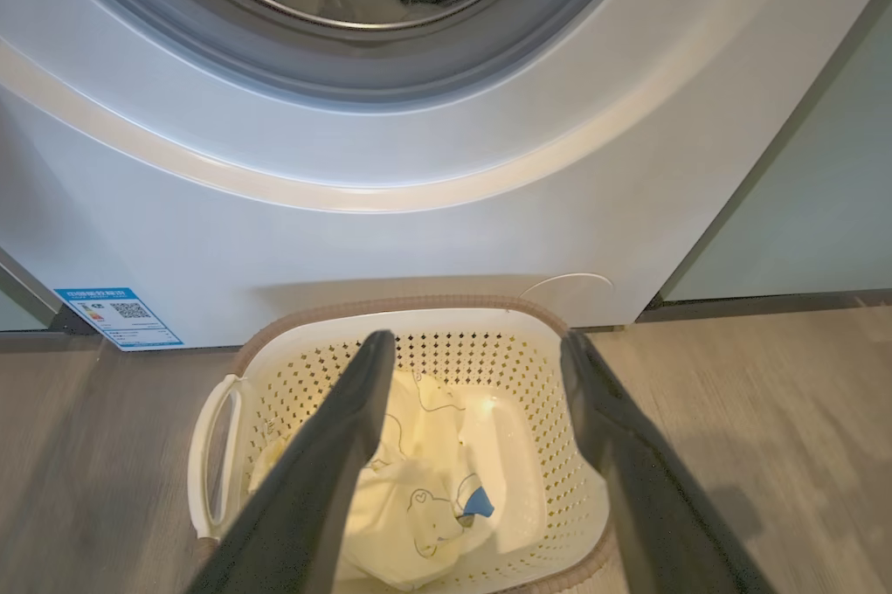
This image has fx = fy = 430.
(1) i need the depth for the white handle
Solution: 263 mm.
(2) What's the end-to-end length of the white handle?
Solution: 100 mm.
(3) What's the distance from my viewpoint to the basket?
Solution: 416 mm.
